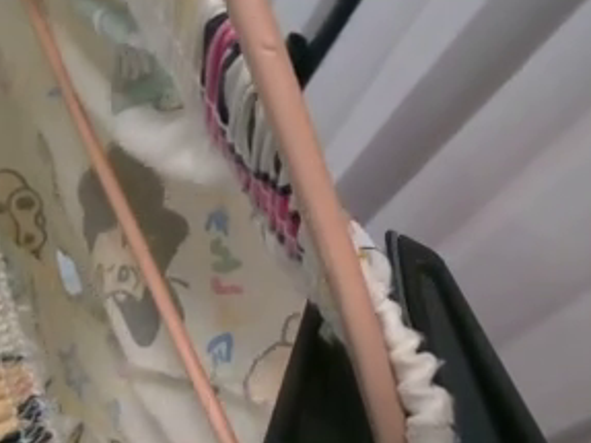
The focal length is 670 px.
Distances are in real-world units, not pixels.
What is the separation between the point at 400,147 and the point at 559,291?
41.5 cm

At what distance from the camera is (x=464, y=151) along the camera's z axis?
1110 millimetres

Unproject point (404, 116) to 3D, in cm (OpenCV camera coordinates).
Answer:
(19.5, -19.1, 122.3)

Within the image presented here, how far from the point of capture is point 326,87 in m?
1.385

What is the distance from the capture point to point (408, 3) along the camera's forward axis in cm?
118.4

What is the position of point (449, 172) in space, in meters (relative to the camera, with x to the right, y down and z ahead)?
(0.261, -0.085, 1.140)

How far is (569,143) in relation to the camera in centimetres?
94.3

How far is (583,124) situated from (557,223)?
0.144m

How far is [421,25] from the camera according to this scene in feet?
3.807

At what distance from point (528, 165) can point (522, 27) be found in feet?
0.665

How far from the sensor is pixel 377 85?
1.266 m

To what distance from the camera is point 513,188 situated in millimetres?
1029

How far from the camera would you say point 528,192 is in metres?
1.006

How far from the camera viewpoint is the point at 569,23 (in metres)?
0.930

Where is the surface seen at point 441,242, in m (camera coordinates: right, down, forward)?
(0.249, 0.034, 1.142)

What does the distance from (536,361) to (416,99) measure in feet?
1.622
